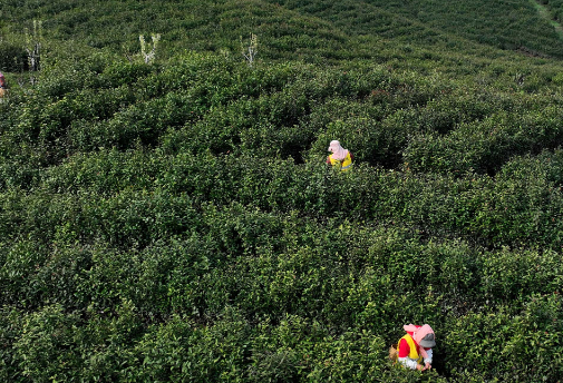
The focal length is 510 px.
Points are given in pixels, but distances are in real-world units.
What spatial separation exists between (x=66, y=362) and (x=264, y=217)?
3711 millimetres

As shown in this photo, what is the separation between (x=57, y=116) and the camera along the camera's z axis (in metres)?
13.1

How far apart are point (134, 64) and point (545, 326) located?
12731 mm

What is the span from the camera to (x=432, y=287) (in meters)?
7.86

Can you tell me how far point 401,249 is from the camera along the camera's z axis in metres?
8.31

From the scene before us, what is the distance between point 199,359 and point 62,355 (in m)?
1.76

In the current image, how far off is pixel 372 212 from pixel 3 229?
21.8 feet

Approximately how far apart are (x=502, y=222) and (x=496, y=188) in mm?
841

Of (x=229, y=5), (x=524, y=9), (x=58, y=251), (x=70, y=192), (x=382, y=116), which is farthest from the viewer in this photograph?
(x=524, y=9)

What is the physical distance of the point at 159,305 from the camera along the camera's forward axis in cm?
813

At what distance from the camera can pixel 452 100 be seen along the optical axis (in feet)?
43.8

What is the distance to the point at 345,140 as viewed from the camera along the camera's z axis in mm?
11802

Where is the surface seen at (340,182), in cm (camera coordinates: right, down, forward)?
(119, -19, 1008)

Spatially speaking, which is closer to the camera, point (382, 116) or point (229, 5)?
point (382, 116)

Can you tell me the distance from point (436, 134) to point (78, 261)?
822cm

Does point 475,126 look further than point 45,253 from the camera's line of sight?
Yes

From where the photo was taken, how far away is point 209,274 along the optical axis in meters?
8.16

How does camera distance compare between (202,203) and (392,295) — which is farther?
(202,203)

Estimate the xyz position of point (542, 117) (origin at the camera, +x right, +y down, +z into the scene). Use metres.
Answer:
(6.64, -1.89, 12.25)

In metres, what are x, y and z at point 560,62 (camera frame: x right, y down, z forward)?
(17.65, -8.17, 30.22)

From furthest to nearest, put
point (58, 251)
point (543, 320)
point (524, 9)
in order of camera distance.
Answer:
point (524, 9), point (58, 251), point (543, 320)

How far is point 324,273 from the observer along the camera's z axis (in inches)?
311

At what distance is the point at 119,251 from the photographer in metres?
9.26
